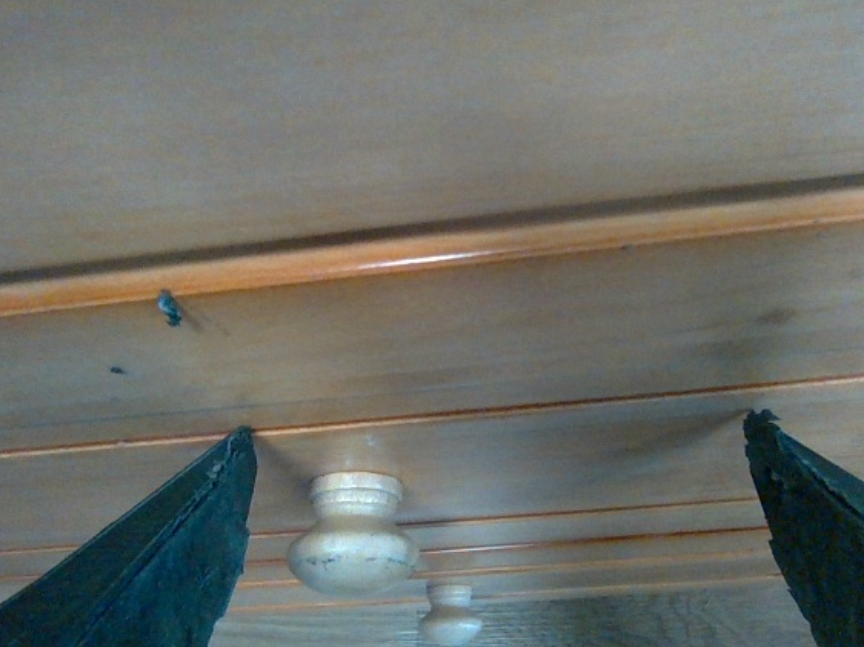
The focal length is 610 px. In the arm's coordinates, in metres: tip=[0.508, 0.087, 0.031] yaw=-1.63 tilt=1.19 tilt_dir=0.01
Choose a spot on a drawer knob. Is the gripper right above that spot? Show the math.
Drawer knob: pixel (351, 534)
Spot straight below the gripper: (488, 437)
Offset right in the picture ≈ -0.025 m
Offset up in the picture ≈ -0.012 m
Picture right, in the arm's axes = (cos(yaw), sin(yaw)) = (cos(-1.63), sin(-1.63)) = (-0.059, -0.998)
Picture up, in the arm's axes = (-sin(yaw), cos(yaw)) = (0.998, -0.059)
Move = offset right × picture right + offset up × picture up = -0.025 × (-0.059, -0.998) + (-0.012) × (0.998, -0.059) = (-0.011, 0.026) m
Target = tip + move = (0.508, 0.087) + (-0.011, 0.026) = (0.497, 0.113) m
Length of the move = √((-0.011)² + 0.026²) = 0.028 m
Lined up (within 0.02 m)? 0.028 ≥ 0.02, so no
